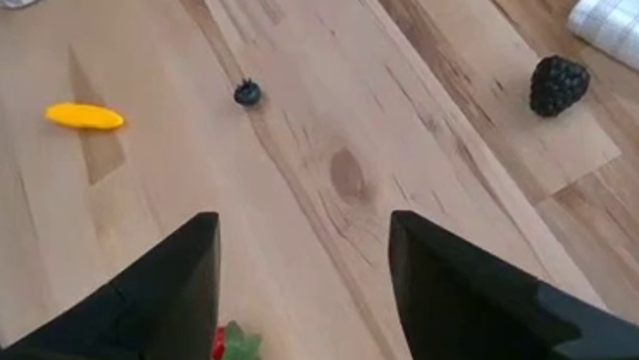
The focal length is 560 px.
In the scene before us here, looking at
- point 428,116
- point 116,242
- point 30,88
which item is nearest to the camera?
point 428,116

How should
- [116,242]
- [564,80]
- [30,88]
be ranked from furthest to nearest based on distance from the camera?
[30,88] → [116,242] → [564,80]

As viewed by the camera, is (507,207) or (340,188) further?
(340,188)

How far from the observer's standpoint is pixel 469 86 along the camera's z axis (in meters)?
0.282

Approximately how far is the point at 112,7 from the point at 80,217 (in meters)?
0.152

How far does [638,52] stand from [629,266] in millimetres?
92

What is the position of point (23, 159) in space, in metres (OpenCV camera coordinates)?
(-0.210, -0.014, 0.374)

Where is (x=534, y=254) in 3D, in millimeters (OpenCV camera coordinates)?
(93, 32, 257)

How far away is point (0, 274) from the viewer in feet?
1.170

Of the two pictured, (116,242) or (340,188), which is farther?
(116,242)

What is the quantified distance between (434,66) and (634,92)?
8.8 cm

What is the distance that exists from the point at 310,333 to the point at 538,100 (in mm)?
152

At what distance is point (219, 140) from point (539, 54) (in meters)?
0.175

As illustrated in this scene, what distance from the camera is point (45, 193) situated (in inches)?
14.16

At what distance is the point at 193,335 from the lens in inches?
3.19

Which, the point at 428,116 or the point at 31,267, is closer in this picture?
the point at 428,116

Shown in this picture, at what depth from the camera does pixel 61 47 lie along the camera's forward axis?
0.388 metres

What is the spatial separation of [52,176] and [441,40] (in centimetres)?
26.2

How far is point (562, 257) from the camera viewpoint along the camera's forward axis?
25.4 centimetres

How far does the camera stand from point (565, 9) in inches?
10.86

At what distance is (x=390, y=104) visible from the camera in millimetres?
294

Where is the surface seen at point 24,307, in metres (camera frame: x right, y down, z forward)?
(-0.188, 0.082, 0.343)

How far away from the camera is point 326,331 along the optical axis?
27.8 centimetres
